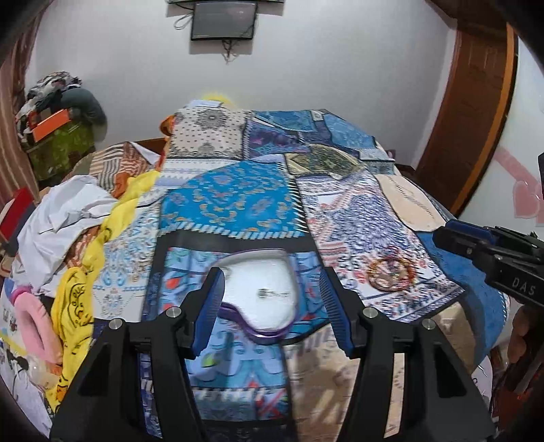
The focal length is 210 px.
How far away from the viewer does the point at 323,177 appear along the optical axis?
1.294ft

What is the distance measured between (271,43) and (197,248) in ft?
4.653

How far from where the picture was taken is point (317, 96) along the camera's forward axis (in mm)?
1343

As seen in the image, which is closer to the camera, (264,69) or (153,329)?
(153,329)

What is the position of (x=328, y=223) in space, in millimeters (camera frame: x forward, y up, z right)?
(303, -7, 83)

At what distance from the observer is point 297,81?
4.068 feet

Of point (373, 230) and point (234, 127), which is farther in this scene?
point (234, 127)

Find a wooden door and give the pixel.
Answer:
(476, 102)

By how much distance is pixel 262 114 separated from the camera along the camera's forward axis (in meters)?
0.700

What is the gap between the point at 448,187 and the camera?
55.80 inches

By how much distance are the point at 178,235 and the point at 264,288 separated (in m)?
0.133

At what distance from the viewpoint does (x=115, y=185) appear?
0.655 meters

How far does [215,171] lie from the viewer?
1.232 ft

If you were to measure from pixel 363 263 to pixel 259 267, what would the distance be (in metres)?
0.115

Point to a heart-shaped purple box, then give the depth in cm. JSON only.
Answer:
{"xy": [262, 292], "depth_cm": 19.7}

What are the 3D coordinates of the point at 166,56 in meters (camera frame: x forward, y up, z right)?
(0.916, 1.061, -0.695)

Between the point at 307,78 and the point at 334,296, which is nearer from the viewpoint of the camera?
the point at 334,296

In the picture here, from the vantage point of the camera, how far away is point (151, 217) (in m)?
0.272

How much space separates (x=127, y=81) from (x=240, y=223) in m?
1.496
